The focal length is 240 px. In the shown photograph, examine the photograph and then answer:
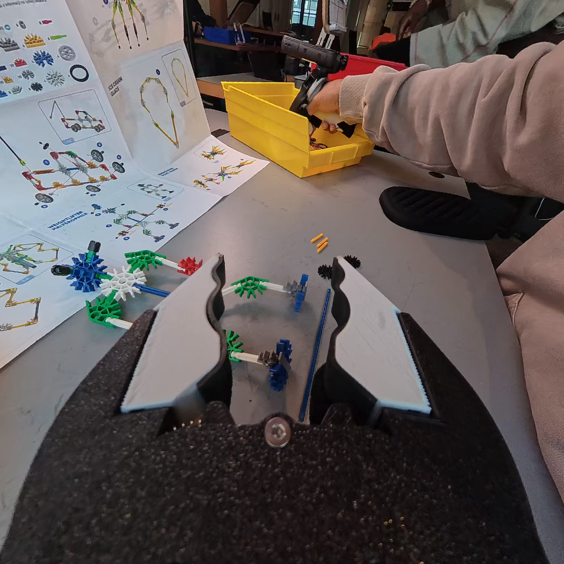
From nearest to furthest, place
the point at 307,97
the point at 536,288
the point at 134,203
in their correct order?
the point at 536,288 → the point at 134,203 → the point at 307,97

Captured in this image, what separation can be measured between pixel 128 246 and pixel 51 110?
193mm

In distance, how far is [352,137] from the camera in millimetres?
547

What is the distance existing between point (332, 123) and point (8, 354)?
606mm

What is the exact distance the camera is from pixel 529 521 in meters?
0.043

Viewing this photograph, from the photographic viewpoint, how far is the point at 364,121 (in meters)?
0.428

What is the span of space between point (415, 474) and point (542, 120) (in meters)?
0.439

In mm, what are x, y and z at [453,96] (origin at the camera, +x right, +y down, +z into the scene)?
(245, -266, 338)

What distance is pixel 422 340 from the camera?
0.263ft

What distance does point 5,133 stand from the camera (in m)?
0.270

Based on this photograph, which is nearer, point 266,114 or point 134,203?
point 134,203

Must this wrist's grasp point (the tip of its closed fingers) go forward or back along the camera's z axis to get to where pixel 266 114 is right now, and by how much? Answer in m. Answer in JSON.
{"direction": "forward", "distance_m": 0.299}

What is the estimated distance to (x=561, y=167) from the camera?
0.950 feet

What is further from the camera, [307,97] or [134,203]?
[307,97]

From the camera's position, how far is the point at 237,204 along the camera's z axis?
0.375m

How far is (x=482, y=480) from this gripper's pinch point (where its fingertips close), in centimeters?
12.5

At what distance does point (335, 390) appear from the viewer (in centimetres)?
7.5

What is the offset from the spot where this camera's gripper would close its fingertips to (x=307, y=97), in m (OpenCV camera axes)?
(0.053, -0.364, 0.332)

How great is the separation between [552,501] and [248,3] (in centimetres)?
396.0

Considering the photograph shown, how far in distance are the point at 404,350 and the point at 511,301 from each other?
32.2 centimetres

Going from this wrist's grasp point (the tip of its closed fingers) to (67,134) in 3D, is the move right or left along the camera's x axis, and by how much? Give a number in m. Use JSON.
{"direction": "left", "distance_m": 0.284}

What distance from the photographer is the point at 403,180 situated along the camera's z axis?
517 mm

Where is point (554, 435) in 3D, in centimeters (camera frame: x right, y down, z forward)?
(19.8, 11.1, 17.2)

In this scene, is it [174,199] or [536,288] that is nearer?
[536,288]

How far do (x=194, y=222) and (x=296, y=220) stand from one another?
150 millimetres

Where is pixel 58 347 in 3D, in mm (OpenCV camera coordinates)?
(-182, 53, 193)

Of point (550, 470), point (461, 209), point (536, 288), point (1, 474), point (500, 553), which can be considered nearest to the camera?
point (500, 553)
